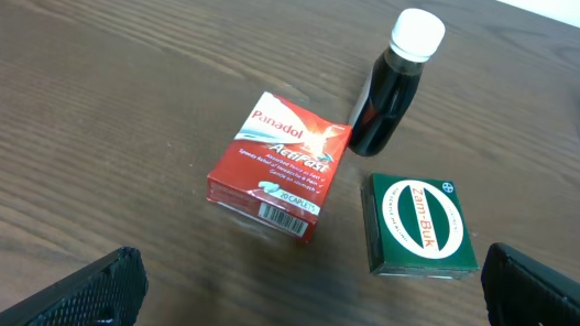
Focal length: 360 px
Placing a thin print of this photo face down on a lightbox and looking down through the paper, which side would the dark bottle near [389, 88] appear on: left or right? Answer: left
The white cap near [418, 29] lands on which side, right or left, if the image is flipped side-to-side? Answer: left
Is less or more of the white cap near [418, 29] found on the photo's right half than on its left half? Answer: more
Which side of the green Zam-Buk box near [418, 241] do I nudge, right or left, so it ends up closer to the middle of the image? Answer: right
